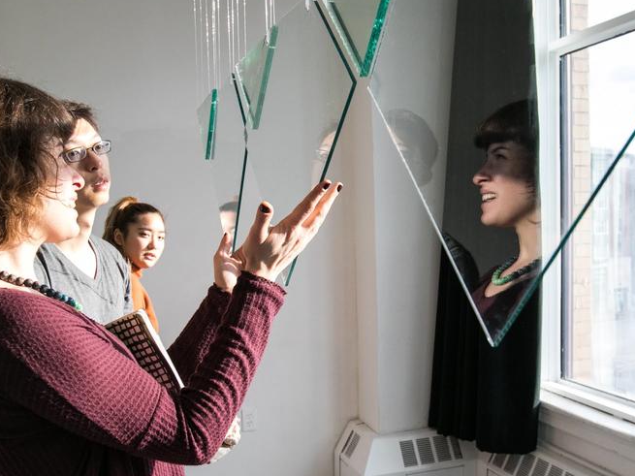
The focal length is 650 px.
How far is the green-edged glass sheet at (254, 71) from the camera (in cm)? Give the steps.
Edge pixels: (273, 25), (251, 129)
Actual span ≈ 22.1 cm
Apparent span = sqrt((273 - 251)^2 + (129 - 25)^2) = 106 px
Depth = focal length * actual span / apparent span = 650 * 22.1 / 106 = 135.5 cm
